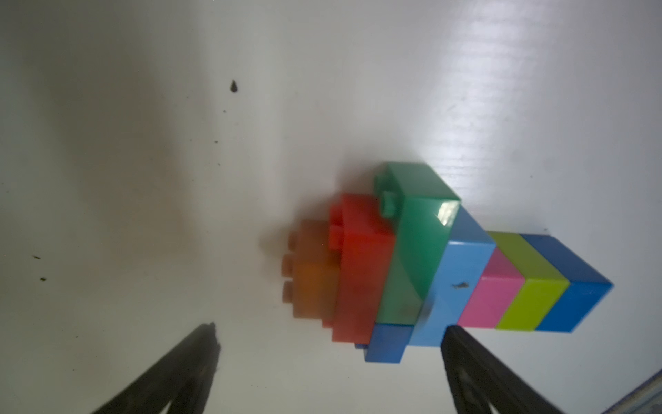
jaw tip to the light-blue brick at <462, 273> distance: 6cm
